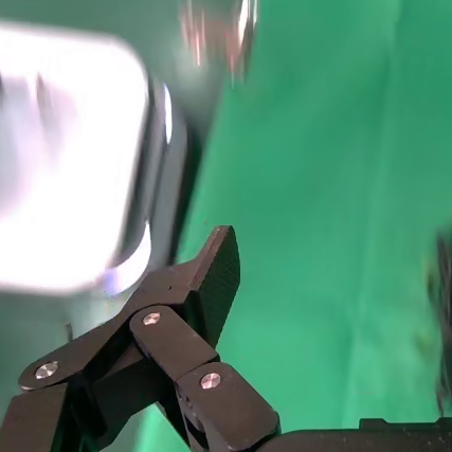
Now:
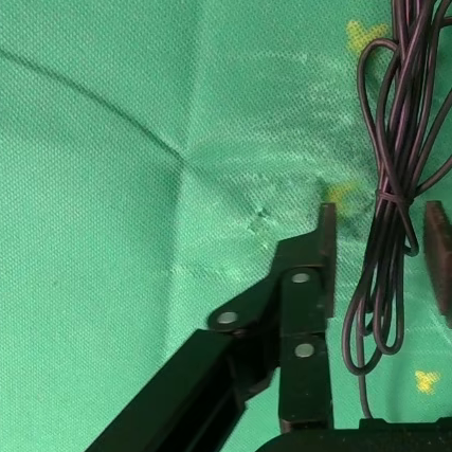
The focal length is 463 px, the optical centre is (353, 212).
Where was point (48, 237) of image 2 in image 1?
[288, 324]
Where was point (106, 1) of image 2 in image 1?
[326, 223]
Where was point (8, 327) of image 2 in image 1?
[262, 372]
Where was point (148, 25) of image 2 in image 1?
[341, 231]
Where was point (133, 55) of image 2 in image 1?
[334, 243]
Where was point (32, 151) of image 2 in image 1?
[288, 284]
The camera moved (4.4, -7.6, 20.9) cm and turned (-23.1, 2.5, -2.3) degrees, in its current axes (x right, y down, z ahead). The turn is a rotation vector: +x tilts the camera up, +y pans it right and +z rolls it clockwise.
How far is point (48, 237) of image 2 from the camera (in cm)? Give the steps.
Match in image 1: (288, 324)
Lens distortion: small
Corrected for the turn = (288, 324) rotated by (23.1, -2.5, 2.3) degrees = (267, 132)
Disparity in x = 267 - 48 = 219 px
Pixels from centre = 267 - 353 = -86 px
Depth = (focal length * move right - pixels from centre * move ahead) / disparity = (463 * 4.4 - (-86) * 20.9) / 219 = (2037.2 - (-1797.4)) / 219 = 3834.6 / 219 = 17.5 cm
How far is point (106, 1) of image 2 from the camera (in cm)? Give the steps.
Match in image 1: (326, 223)
Lens distortion: small
Corrected for the turn = (326, 223) rotated by (23.1, -2.5, 2.3) degrees = (306, 25)
Disparity in x = 306 - 106 = 200 px
Pixels from centre = 306 - 353 = -47 px
Depth = (focal length * move right - pixels from centre * move ahead) / disparity = (463 * 4.4 - (-47) * 20.9) / 200 = (2037.2 - (-982.3)) / 200 = 3019.5 / 200 = 15.1 cm
